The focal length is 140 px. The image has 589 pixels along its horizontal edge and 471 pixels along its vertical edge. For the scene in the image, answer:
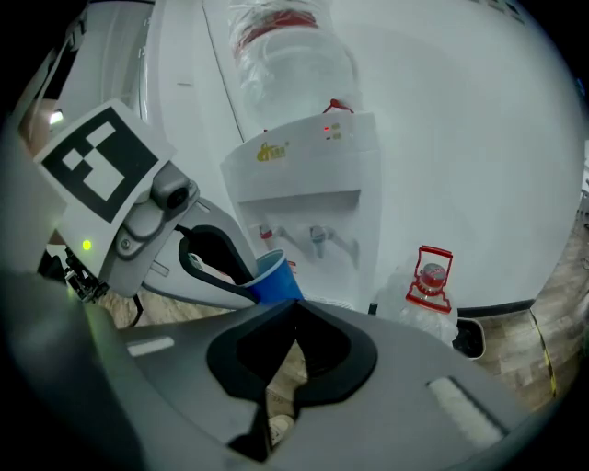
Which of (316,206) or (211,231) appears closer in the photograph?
(211,231)

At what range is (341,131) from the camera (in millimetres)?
141

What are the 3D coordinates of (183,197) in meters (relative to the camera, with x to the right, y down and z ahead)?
(-0.083, -0.026, 0.084)

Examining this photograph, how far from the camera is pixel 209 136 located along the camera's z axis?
0.562 m

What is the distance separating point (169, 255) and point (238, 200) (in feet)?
0.714

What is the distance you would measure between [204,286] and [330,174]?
0.186 m

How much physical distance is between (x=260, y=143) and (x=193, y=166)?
610 millimetres

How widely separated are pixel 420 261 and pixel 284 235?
0.401 metres

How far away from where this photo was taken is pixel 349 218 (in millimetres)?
221

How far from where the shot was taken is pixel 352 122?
0.132 m

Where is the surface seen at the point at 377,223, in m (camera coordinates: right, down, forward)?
(0.117, -0.014, 0.184)

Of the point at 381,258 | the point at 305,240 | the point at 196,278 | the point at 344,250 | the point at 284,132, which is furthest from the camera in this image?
the point at 381,258

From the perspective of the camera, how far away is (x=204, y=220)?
0.364 feet

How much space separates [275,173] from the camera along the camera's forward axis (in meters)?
0.209

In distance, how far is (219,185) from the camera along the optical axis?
0.686 meters

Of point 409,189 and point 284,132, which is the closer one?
point 284,132

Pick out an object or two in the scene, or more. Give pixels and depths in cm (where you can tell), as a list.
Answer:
- cup [276, 278]: 13.5 cm
- dispenser [304, 175]: 19.1 cm
- empty clear water bottle [425, 292]

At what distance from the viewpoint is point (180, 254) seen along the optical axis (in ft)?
0.295
